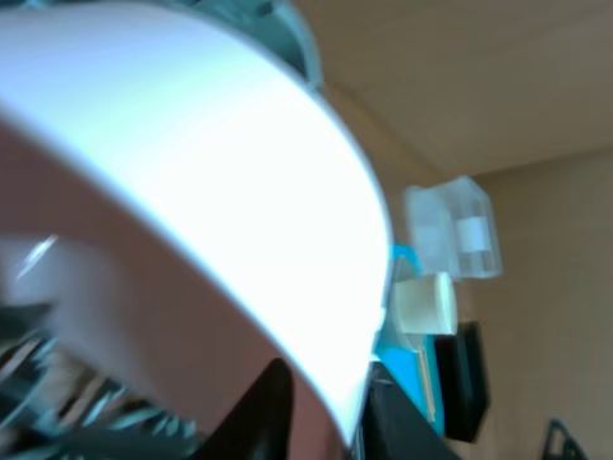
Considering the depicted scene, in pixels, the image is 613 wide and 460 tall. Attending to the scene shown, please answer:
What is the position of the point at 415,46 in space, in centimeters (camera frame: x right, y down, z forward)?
(13.0, -21.8, 48.6)

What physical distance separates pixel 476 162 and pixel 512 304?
1.369 feet

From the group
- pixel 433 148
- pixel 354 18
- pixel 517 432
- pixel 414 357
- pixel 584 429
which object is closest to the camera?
pixel 354 18

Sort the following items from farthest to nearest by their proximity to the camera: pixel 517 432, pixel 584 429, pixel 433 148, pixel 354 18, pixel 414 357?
1. pixel 517 432
2. pixel 584 429
3. pixel 433 148
4. pixel 414 357
5. pixel 354 18

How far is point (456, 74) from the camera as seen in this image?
559 millimetres

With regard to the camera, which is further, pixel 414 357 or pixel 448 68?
pixel 414 357

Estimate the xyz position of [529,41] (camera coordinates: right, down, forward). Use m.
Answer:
(0.270, -0.228, 0.487)

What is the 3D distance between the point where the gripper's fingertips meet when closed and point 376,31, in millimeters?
445

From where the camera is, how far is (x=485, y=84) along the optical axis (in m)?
0.596

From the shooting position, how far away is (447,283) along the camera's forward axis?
0.499 meters

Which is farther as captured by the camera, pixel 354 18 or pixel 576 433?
pixel 576 433

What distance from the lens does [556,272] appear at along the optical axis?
42.23 inches

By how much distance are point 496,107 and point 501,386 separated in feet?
2.697

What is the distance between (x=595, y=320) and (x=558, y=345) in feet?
0.371

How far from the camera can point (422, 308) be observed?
47.5 centimetres

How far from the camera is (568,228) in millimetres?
1059

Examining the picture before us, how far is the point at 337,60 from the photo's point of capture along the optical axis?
1.669 feet

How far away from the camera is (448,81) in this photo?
0.575 m

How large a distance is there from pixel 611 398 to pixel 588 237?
407 millimetres

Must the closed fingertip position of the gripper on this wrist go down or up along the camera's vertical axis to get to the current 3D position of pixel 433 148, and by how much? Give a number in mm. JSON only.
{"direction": "up", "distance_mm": 211}

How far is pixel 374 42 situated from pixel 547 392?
3.455ft

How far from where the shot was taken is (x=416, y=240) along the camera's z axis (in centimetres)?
74.6

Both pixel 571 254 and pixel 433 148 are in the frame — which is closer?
pixel 433 148

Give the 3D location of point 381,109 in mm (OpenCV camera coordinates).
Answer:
(120, -193, 661)

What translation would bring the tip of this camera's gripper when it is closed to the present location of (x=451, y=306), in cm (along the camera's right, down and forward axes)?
(17.3, 5.8, 40.1)

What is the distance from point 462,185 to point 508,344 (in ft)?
2.120
